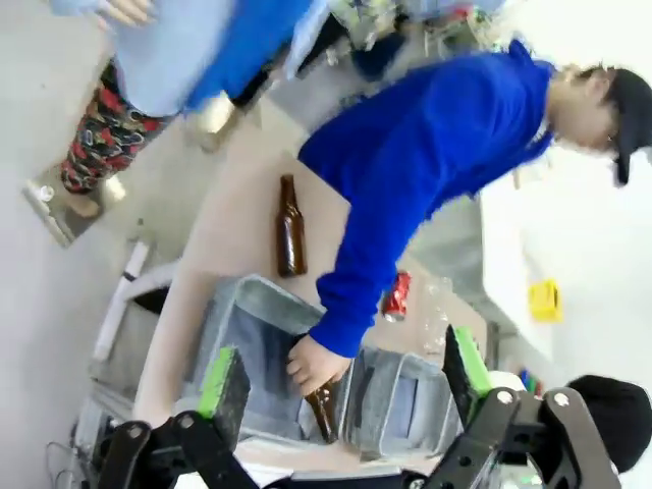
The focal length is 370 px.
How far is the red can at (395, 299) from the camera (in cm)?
94.7
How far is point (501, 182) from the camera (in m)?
2.052
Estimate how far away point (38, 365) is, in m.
0.923
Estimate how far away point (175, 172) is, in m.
1.525
